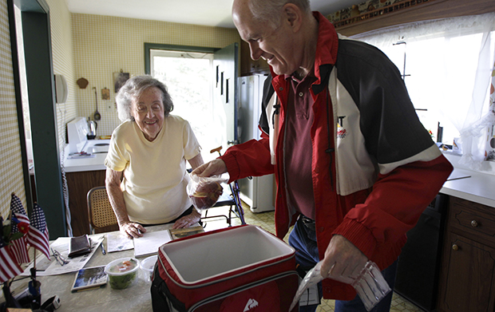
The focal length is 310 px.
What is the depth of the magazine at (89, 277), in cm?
103.2
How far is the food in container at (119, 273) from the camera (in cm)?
100.0
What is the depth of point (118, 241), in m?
1.342
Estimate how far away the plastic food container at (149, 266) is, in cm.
108.7
